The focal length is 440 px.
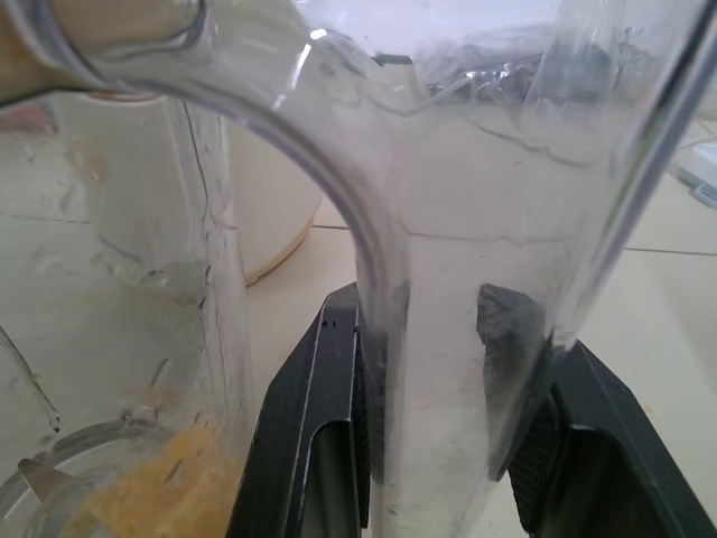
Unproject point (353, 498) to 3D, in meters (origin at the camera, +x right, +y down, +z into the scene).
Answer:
(0.000, 0.034, 0.065)

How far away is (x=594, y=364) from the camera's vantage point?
71mm

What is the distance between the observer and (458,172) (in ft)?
0.263

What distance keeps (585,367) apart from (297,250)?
18.7cm

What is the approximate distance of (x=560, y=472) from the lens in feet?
0.203

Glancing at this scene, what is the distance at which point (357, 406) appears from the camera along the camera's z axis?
0.205 feet

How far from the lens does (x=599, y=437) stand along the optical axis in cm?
6.0

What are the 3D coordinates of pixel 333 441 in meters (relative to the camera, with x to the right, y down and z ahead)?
(-0.003, 0.023, 0.059)

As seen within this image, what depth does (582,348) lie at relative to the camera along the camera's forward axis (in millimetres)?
75

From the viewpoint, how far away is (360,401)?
0.208 feet

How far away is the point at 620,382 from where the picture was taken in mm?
70

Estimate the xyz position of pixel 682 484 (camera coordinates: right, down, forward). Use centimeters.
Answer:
(4.3, 2.8, 5.7)

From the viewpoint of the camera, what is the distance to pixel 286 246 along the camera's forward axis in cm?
23.5
